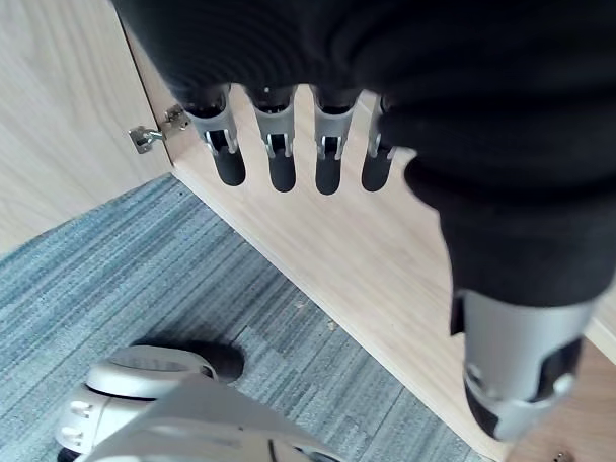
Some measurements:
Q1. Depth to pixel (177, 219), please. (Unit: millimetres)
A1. Around 611 mm.

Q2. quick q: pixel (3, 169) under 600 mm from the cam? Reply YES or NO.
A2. YES

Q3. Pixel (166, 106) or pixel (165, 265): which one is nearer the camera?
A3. Going with pixel (166, 106).

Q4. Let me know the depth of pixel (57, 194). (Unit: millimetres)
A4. I'd say 454 mm.

